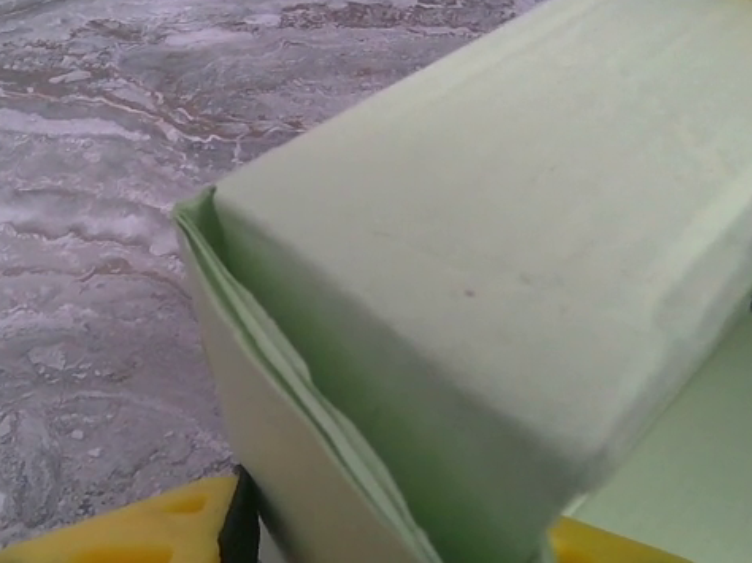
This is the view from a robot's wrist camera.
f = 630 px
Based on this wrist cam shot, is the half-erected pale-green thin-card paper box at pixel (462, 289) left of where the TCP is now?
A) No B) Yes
A
